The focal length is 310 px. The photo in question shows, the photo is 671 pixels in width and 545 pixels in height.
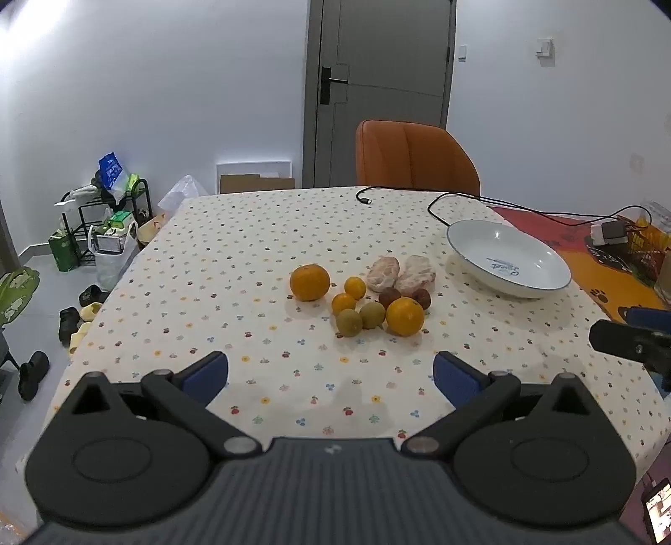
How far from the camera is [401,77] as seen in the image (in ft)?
5.126

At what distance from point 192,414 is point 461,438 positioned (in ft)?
0.218

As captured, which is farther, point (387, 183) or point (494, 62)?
point (494, 62)

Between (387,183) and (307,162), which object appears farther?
(307,162)

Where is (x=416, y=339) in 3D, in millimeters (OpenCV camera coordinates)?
(84, 60, 301)

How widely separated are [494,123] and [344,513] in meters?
1.701

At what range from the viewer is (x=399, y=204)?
24.79 inches

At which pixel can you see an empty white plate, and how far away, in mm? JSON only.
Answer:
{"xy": [510, 263], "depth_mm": 444}

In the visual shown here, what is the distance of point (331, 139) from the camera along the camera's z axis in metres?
1.736

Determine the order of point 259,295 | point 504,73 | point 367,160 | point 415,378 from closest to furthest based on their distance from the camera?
point 415,378 < point 259,295 < point 367,160 < point 504,73

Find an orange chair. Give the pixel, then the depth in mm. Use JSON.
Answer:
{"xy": [412, 157], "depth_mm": 876}

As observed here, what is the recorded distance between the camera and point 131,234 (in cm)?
145.1

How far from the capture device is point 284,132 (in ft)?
5.526

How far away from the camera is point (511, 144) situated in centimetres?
119.3

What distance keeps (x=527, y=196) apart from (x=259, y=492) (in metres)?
1.459

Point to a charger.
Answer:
(609, 232)

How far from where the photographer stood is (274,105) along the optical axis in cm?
158.5

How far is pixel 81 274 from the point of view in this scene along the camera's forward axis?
5.204ft

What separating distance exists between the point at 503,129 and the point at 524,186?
324mm

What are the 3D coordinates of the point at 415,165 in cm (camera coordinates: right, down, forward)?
(25.2, -35.0, 88.5)
